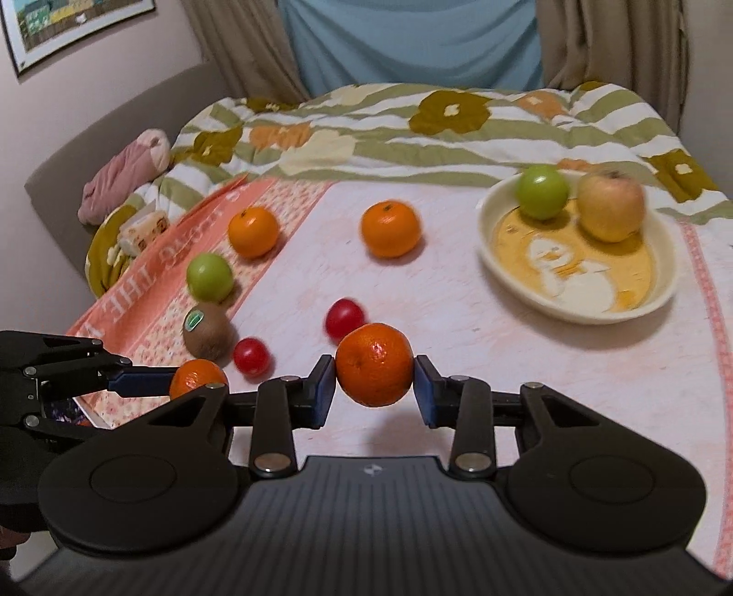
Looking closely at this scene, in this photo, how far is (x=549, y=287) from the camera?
254 millimetres

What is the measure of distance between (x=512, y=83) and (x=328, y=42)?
0.875 meters

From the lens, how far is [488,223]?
0.302m

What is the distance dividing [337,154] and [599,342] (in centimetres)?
81.7

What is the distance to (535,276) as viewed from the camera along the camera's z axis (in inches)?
10.45

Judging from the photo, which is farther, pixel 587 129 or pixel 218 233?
pixel 587 129

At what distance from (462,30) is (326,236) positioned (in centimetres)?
134.5

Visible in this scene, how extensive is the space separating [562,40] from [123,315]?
4.663 feet

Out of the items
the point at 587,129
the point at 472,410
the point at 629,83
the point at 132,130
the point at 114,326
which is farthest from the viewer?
the point at 132,130

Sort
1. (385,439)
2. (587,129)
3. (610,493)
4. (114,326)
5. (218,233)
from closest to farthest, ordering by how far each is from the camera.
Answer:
(610,493)
(385,439)
(114,326)
(218,233)
(587,129)

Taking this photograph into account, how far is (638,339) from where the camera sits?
0.676 ft

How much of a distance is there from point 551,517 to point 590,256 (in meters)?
0.290

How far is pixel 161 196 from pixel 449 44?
4.228ft

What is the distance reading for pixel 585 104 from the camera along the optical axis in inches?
33.93

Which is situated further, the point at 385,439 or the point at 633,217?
the point at 633,217

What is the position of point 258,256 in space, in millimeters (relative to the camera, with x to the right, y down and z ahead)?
(-126, -31, 367)

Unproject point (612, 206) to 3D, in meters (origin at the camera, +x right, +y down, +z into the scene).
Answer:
(0.207, -0.066, 0.236)

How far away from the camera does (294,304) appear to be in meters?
0.311

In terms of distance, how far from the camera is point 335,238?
1.201 feet

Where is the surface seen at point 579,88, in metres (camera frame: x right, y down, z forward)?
(0.739, -0.694, 0.903)

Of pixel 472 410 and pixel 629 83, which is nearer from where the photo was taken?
pixel 472 410

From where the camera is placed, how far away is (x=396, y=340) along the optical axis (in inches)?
5.42

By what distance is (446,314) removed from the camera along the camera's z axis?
268 mm
